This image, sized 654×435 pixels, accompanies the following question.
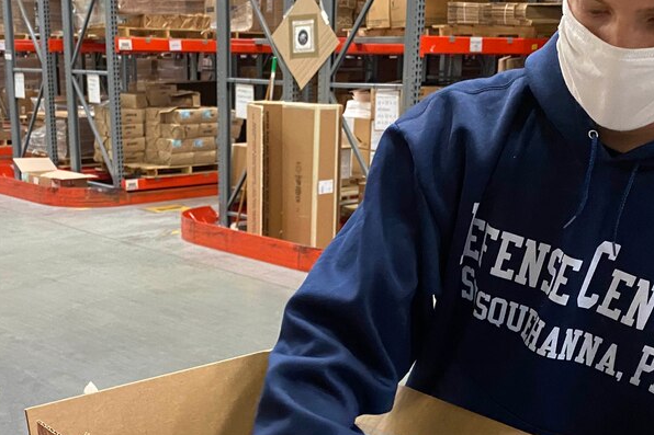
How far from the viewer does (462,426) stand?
1256 millimetres

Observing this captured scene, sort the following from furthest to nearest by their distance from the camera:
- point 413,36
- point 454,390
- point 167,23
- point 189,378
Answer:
point 167,23, point 413,36, point 454,390, point 189,378

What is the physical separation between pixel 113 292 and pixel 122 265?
0.60 meters

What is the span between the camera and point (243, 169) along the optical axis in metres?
6.20

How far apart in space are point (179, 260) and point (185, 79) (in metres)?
5.95

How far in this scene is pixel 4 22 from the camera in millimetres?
8061

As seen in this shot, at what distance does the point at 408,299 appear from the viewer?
1265 millimetres

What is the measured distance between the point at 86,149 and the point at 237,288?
459cm

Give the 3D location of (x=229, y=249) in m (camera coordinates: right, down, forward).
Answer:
(-0.65, 0.21, 5.56)

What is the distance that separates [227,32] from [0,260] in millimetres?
2263

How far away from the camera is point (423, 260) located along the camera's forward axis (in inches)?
51.3

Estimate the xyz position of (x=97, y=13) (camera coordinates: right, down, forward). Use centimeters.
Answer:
(-208, -184, 754)

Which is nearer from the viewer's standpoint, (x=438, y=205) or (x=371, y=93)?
(x=438, y=205)

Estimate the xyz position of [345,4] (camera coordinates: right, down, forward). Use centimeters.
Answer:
(15, -181, 723)

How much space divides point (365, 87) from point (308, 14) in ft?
1.92

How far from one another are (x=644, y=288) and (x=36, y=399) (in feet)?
8.48

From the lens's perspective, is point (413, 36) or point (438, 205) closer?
point (438, 205)

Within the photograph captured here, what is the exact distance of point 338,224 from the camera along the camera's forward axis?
5631 millimetres

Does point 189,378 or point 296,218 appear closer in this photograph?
point 189,378

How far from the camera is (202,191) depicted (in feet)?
26.3

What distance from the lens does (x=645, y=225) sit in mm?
1196

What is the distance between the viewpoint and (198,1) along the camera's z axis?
7.88 meters

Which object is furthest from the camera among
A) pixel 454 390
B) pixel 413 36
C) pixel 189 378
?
pixel 413 36
